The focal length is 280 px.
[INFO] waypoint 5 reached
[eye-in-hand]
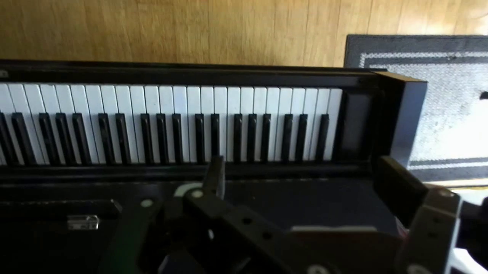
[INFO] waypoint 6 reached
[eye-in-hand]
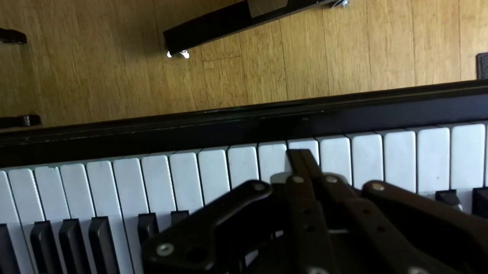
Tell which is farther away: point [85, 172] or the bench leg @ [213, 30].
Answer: The bench leg @ [213, 30].
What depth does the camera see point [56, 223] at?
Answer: 10 inches.
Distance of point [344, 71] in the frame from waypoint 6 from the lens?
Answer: 36 inches.
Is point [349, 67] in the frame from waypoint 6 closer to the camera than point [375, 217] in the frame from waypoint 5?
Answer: No.
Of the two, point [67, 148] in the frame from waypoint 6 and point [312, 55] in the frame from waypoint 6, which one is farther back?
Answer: Point [312, 55] in the frame from waypoint 6.
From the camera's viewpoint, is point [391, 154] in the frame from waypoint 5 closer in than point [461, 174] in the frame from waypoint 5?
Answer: Yes.
